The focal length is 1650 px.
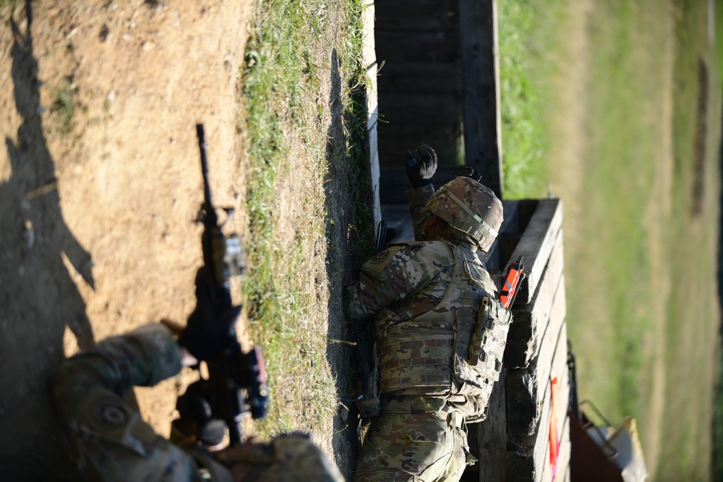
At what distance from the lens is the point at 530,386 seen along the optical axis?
1168 centimetres

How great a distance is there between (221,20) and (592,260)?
1950 centimetres

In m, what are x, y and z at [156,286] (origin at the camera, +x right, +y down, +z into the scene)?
(-0.94, 0.21, 7.57)

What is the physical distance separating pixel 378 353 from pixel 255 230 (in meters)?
2.03

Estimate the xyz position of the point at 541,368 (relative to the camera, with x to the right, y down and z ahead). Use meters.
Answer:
(1.39, 0.99, 12.74)

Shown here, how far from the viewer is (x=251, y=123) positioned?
8.87m

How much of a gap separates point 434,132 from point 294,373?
30.3 feet

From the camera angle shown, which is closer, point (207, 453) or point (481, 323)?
point (207, 453)

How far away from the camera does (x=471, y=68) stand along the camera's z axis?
620 inches

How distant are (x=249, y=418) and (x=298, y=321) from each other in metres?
1.04

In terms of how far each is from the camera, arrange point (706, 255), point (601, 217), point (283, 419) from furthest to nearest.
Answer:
point (706, 255) → point (601, 217) → point (283, 419)

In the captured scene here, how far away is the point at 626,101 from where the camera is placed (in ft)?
105

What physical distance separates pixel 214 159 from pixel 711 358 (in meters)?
32.9

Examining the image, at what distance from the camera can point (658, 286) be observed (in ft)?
108

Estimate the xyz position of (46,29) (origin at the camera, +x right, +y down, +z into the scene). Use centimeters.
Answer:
(-125, -84, 656)

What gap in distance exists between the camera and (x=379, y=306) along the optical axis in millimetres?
10406

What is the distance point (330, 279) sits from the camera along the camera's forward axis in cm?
1033

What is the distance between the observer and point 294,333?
31.2 ft

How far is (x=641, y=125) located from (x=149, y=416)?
2662 cm

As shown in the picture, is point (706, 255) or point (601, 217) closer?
point (601, 217)

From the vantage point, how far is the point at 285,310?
9367 mm

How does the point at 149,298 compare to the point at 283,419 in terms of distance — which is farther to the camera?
the point at 283,419

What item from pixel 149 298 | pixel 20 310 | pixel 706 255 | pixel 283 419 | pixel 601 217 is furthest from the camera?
pixel 706 255
